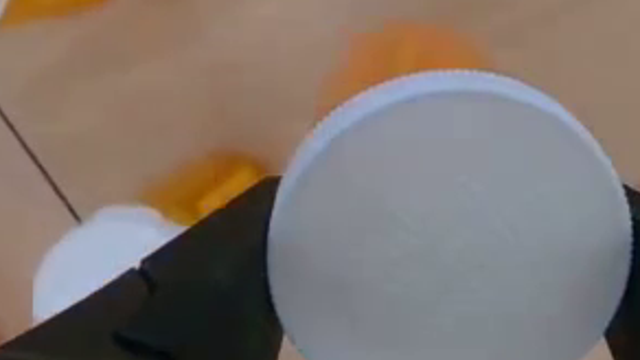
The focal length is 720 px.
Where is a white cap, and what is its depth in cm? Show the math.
Location: (450, 238)
Edge pixels: (268, 243), (630, 243)
Size in pixels = 630 - 268 = 362 px
True size ≈ 4.4 cm
Depth = focal length × true size / size in pixels = 720 × 4.4 / 362 = 8.8 cm
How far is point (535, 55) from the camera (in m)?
0.198
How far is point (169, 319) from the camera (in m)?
0.063
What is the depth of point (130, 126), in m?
0.220
